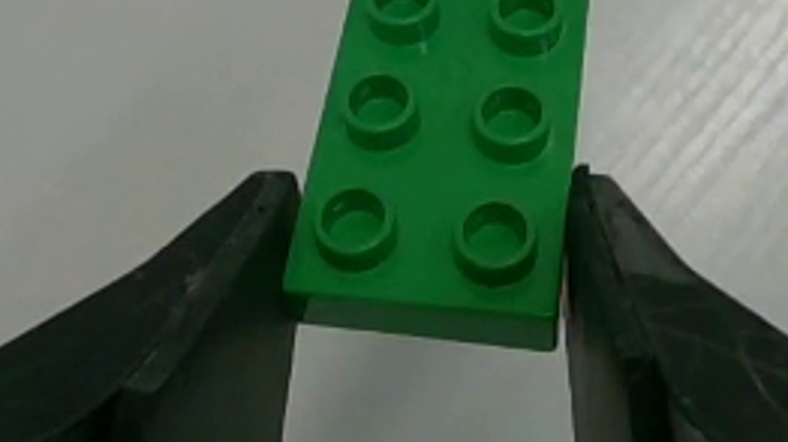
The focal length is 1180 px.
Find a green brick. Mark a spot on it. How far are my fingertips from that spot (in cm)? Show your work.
Where the fingertips would meet: at (424, 199), depth ≈ 14.9 cm
Green brick: at (446, 136), depth ≈ 14.1 cm
Forward = object depth - fingertip depth = 14.1 - 14.9 = -0.8 cm
Right of the fingertips ≈ 0.3 cm
Down from the fingertips ≈ -0.8 cm
Straight-line distance = √(forward² + right² + down²) = √((-0.8)² + 0.3² + (-0.8)²) = 1.2 cm
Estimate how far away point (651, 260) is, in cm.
11.1
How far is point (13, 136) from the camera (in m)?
0.301
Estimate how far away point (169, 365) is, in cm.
8.7
